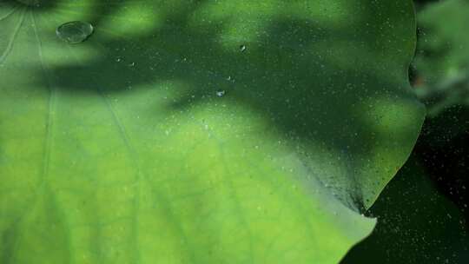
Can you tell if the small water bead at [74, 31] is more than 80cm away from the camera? No
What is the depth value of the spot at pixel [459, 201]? 56.0cm
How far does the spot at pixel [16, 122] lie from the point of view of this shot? 41.8cm
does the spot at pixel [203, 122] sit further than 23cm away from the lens Yes
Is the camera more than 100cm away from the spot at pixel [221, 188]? No
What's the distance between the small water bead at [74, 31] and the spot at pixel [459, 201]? 25.0cm
